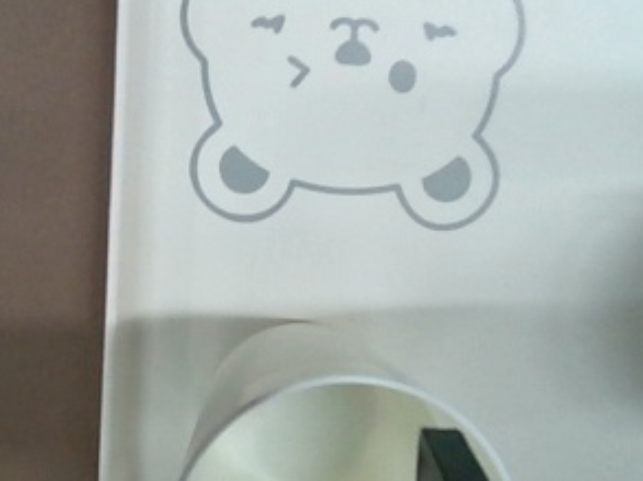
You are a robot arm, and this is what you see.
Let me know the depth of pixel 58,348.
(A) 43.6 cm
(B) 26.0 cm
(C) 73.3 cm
(B) 26.0 cm
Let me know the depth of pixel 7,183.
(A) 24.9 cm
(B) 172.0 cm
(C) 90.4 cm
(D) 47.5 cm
(A) 24.9 cm
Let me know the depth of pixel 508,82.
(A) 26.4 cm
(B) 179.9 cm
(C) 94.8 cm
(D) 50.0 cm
(A) 26.4 cm
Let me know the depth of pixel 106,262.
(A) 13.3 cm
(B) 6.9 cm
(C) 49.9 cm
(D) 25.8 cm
(D) 25.8 cm
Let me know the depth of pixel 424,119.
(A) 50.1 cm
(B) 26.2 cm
(B) 26.2 cm
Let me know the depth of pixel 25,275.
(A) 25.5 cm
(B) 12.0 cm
(A) 25.5 cm
